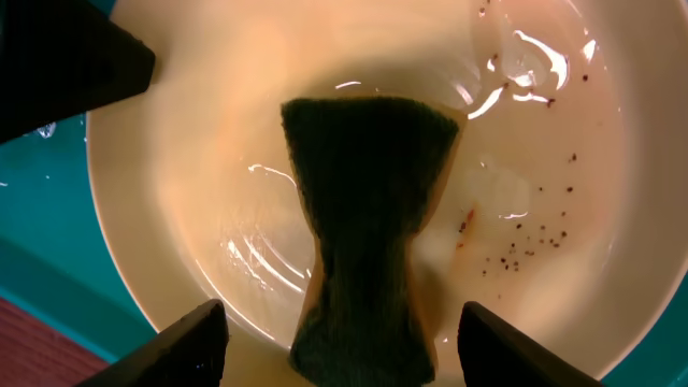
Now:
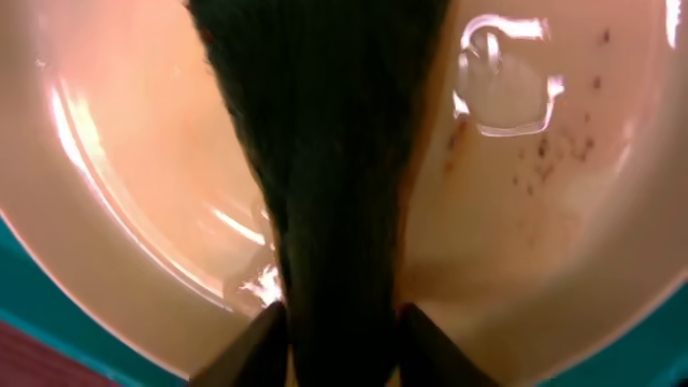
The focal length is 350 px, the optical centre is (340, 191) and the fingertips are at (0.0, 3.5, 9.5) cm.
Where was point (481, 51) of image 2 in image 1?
[485, 163]
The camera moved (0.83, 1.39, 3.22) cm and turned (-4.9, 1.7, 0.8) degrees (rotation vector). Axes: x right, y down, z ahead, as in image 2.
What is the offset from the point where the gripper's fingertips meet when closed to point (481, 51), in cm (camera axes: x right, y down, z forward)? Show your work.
In image 1: (485, 163)
Lens distortion: small
With the camera's turn undone = (485, 163) rotated by (4.9, -1.7, -0.8) degrees = (474, 131)
Disparity in y = 131 - 51 = 80 px
Pixels from centre = 131 - 191 = -60 px
Depth = (focal length * move down - pixels from centre * move ahead) / disparity = (350 * 1.39 - (-60) * 3.22) / 80 = (486.5 - (-193.2)) / 80 = 679.7 / 80 = 8.5 cm
Right of the camera = (x - centre x) * depth / focal length = (481 - 340) * 8.5 / 350 = 3.4 cm
Down from the camera = (y - centre y) * depth / focal length = (51 - 191) * 8.5 / 350 = -3.4 cm
From the fingertips = (right, down, depth) - fingertips = (3.4, -3.4, 8.5) - (0.0, 3.5, 9.5) = (3.4, -6.9, -1.0) cm
Would closing now pinch that exact spot? no
